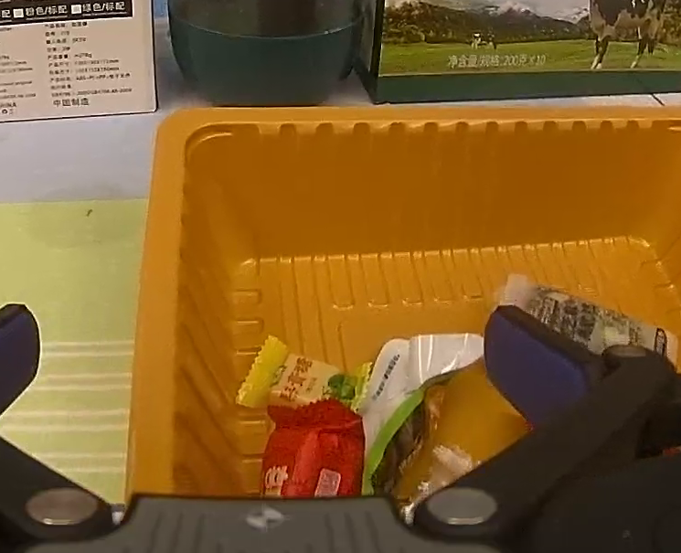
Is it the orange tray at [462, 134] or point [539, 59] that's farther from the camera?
Point [539, 59].

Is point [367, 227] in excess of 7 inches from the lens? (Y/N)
Y.

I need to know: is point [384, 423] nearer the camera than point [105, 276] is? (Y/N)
Y.

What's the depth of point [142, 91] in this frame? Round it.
16 inches.

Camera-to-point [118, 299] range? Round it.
12 inches.

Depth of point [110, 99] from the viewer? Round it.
16 inches.

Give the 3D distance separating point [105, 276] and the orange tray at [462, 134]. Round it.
7 inches.

